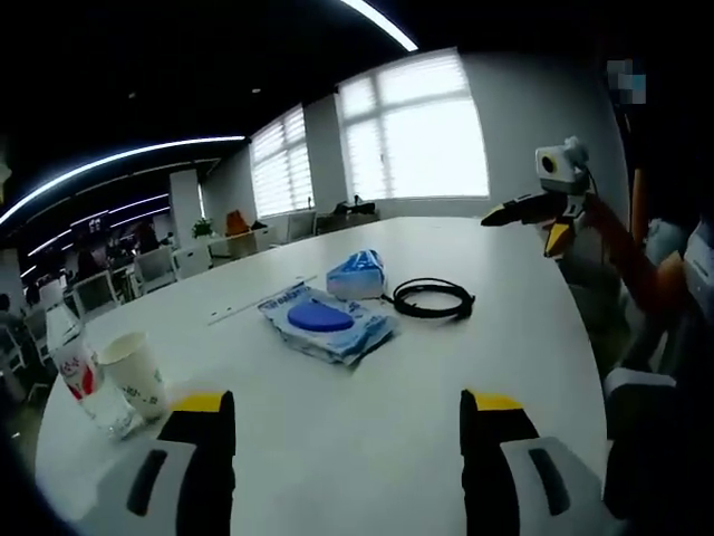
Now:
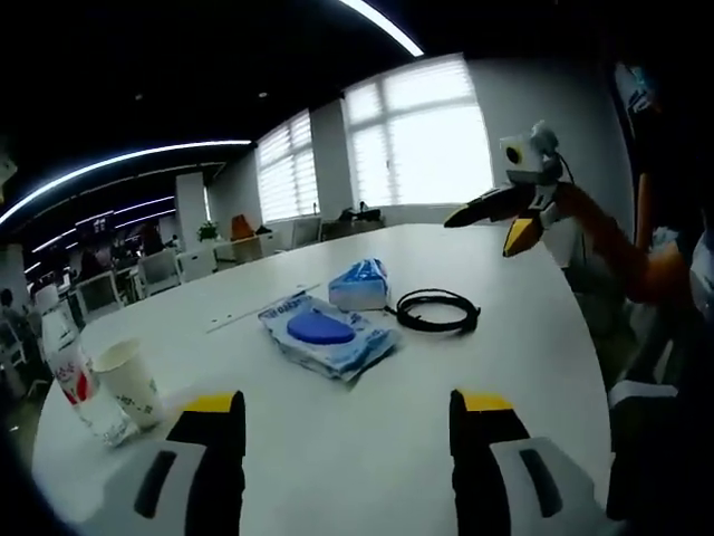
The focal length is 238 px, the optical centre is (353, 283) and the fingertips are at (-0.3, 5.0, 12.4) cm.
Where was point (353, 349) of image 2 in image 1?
[352, 335]
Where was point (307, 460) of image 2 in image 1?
[311, 443]
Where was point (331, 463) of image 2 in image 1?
[336, 446]
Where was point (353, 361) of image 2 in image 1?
[353, 346]
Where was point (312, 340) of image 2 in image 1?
[313, 327]
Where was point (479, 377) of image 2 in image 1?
[477, 364]
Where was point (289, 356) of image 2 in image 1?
[290, 344]
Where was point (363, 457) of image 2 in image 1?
[366, 438]
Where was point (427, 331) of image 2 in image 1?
[424, 317]
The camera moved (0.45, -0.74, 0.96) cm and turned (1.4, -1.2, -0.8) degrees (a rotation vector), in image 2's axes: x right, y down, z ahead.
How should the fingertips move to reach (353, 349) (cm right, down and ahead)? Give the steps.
Match in image 1: (352, 335)
Lens distortion: small
With the camera's turn undone = (352, 335) rotated by (-1.4, 1.2, 0.8) degrees = (356, 341)
Shift in y = 341 - 349 = -8 px, too small to triangulate
Estimated depth ~ 26.7 cm
Right of the camera ~ 0.0 cm
Down from the camera ~ 7.6 cm
Offset = (right, down, depth) - fingertips = (0.0, 7.6, 26.7) - (-0.3, 5.0, 12.4) = (0.3, 2.6, 14.3) cm
Between the fingers? no
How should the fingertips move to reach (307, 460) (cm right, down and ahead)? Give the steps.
Match in image 1: (311, 443)
Lens distortion: too large to triangulate
Estimated depth ~ 14.6 cm
Right of the camera ~ -3.6 cm
Down from the camera ~ 14.0 cm
Offset = (right, down, depth) - fingertips = (-3.6, 14.0, 14.6) - (-0.3, 5.0, 12.4) = (-3.3, 9.0, 2.2) cm
Between the fingers? no
